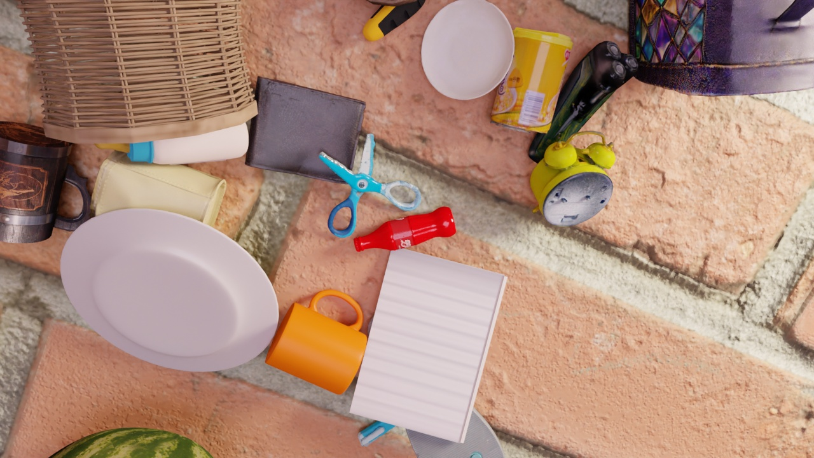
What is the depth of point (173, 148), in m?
0.576
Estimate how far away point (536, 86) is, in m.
0.601
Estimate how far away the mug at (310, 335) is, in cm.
69.8
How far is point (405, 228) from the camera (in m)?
0.667
